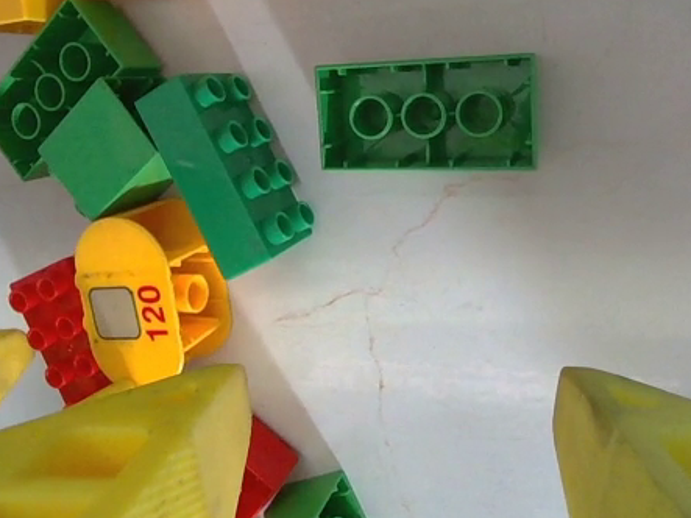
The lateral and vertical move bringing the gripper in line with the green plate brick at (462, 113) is 17 mm to the right and 10 mm up.
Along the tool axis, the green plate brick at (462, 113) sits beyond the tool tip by 94 mm.
